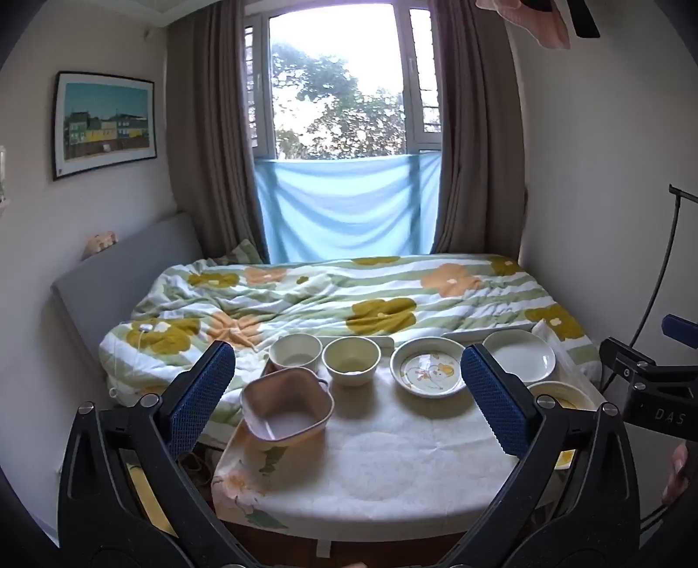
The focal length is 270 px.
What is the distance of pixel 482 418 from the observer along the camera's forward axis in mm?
407

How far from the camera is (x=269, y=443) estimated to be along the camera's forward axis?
391 mm

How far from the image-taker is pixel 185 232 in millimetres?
1477

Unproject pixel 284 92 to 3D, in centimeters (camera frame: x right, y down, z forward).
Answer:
(-49.1, -132.8, 165.6)

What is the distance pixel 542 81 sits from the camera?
3.347ft

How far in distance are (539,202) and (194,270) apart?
7.005 ft

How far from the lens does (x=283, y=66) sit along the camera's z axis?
158.9 cm

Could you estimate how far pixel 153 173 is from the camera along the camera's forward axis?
138.9cm

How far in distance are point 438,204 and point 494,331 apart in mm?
1219

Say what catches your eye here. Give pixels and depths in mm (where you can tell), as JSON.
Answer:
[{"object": "curtained window", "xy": [345, 88]}, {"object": "cream bowl", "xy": [295, 351], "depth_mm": 611}, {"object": "white cloth", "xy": [393, 450], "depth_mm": 375}, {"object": "flowered quilt", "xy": [332, 297], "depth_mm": 1235}, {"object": "yellow duck plate", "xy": [561, 398]}, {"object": "yellowish bowl", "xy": [351, 358], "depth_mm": 565}]

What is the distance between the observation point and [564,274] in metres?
1.083

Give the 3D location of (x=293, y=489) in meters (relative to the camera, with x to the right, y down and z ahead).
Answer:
(-0.088, 0.346, 0.309)

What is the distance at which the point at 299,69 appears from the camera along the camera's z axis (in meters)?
1.597

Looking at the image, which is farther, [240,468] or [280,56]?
[280,56]

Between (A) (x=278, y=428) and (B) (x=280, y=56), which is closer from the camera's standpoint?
(A) (x=278, y=428)

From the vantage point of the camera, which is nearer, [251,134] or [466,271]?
[466,271]

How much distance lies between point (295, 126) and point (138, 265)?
1406mm

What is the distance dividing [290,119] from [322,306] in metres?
1.407
